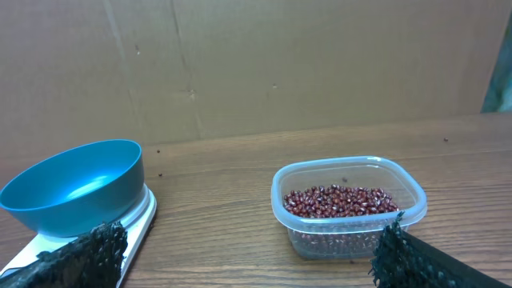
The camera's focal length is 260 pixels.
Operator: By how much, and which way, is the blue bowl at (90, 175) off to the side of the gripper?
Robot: 0.267 meters left
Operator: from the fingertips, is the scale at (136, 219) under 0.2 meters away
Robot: nope
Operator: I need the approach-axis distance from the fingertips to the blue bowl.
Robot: about 0.283 meters
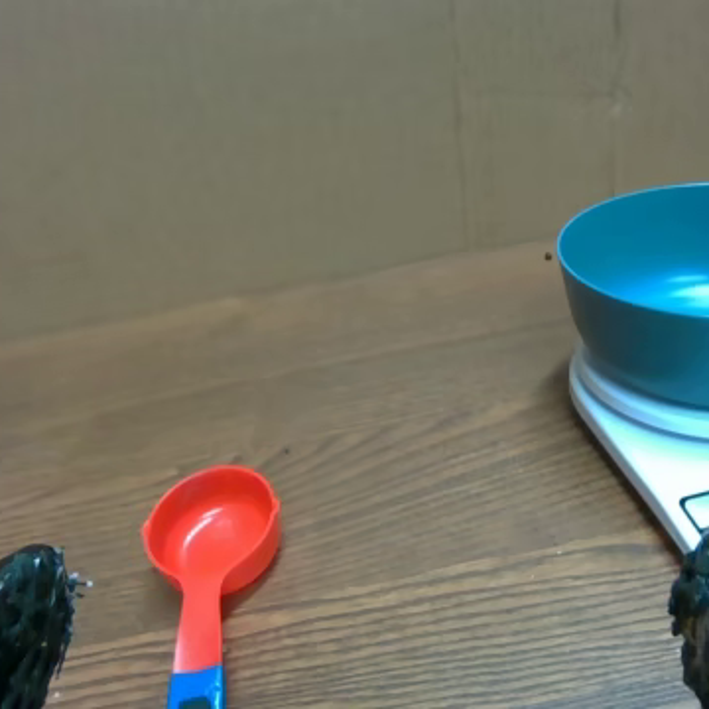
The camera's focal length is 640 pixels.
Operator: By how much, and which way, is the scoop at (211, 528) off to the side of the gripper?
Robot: 0.087 meters left
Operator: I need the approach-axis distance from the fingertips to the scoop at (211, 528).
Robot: about 0.183 meters
